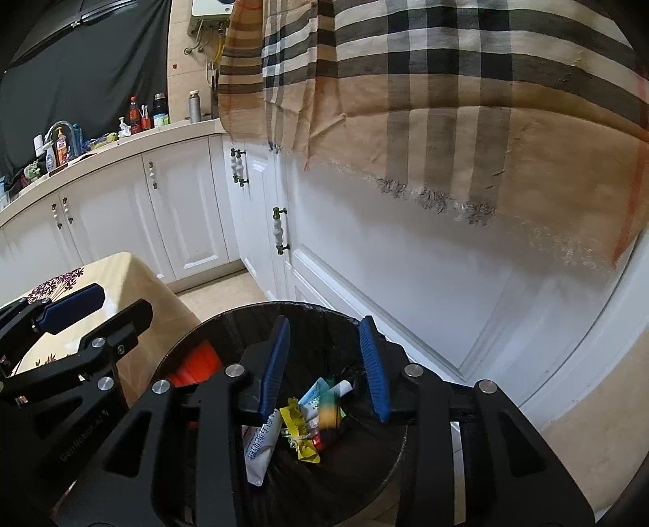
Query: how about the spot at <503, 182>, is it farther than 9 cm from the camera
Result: Yep.
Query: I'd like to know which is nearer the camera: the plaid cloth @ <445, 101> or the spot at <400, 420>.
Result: When the plaid cloth @ <445, 101> and the spot at <400, 420> are compared by distance to the camera, the closer is the spot at <400, 420>.
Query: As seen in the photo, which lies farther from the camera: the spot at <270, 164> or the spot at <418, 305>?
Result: Between the spot at <270, 164> and the spot at <418, 305>, the one lying at greater depth is the spot at <270, 164>.
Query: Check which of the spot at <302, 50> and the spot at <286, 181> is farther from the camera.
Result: Of the two, the spot at <302, 50> and the spot at <286, 181>, the farther is the spot at <286, 181>.
